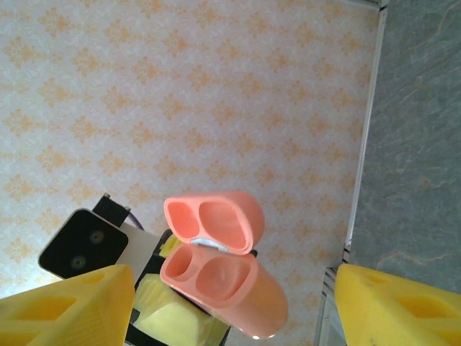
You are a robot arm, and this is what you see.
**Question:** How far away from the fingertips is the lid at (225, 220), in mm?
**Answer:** ~22 mm

